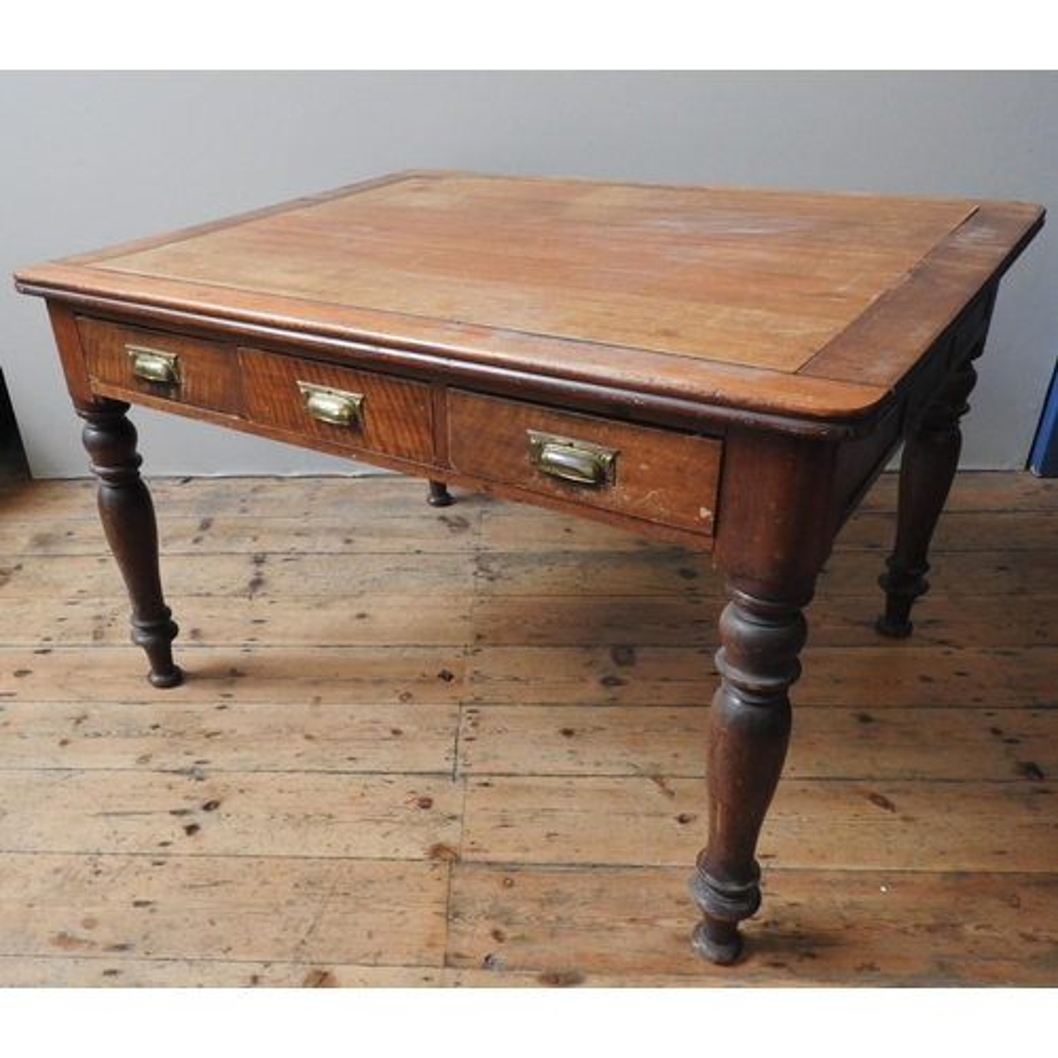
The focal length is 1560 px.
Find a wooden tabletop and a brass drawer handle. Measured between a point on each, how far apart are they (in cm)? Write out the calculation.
Wooden tabletop: pixel (593, 282), depth ~ 236.3 cm
Brass drawer handle: pixel (572, 460), depth ~ 215.1 cm
Gap across the image ~ 28.2 cm
Depth gap = 236.3 - 215.1 = 21.2 cm
Distance = sqrt(gap across the image**2 + depth gap**2) = sqrt(28.2**2 + 21.2**2) = 35.3 cm
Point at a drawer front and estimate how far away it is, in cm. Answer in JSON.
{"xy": [587, 460], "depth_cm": 214.6}
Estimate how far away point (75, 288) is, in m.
2.514
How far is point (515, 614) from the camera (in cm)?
327.5
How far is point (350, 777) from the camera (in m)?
2.779
